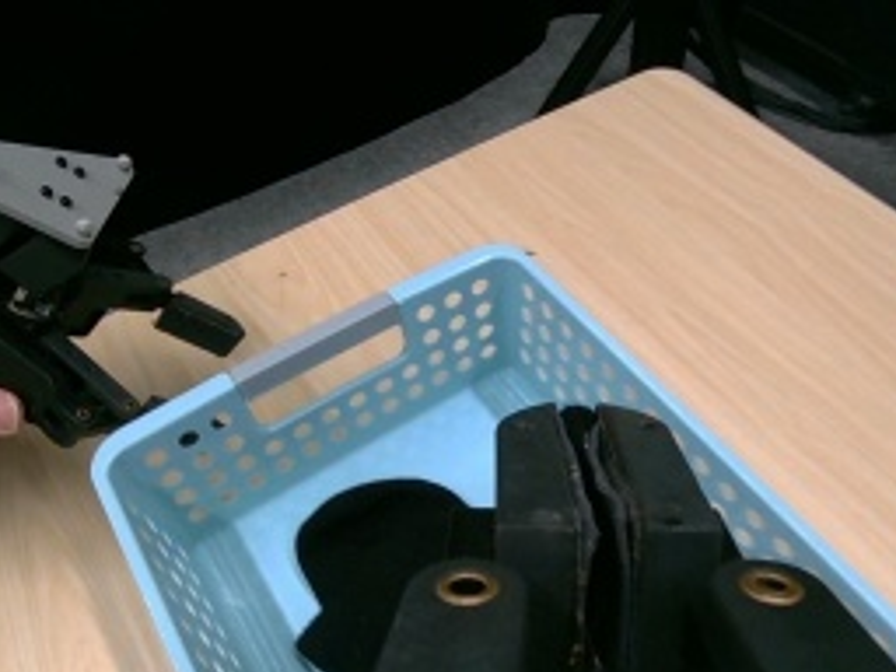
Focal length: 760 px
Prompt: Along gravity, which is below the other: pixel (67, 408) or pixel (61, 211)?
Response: pixel (67, 408)

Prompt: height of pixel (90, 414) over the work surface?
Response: ~8.0 cm

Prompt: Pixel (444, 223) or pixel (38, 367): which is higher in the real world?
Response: pixel (38, 367)

